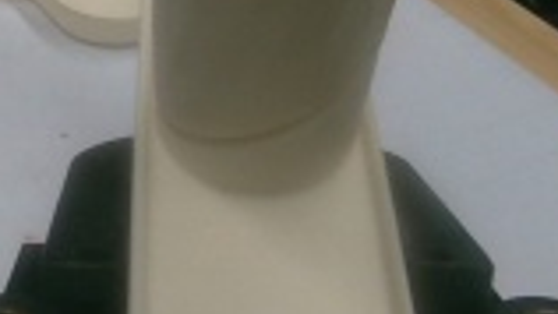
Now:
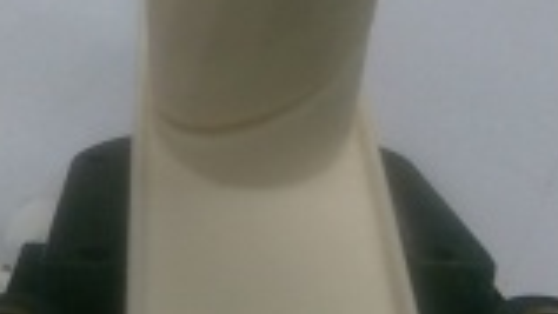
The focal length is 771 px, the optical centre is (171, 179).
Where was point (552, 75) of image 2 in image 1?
out of view
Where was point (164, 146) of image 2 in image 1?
moved
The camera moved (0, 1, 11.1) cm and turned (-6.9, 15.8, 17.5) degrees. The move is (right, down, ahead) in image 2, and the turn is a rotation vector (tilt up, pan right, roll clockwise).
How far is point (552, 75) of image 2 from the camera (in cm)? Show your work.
In image 1: out of view, so can't triangulate
Estimated depth ≈ 24.6 cm
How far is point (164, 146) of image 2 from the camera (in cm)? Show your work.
In image 1: it moved, so can't triangulate
Estimated depth ≈ 9.4 cm
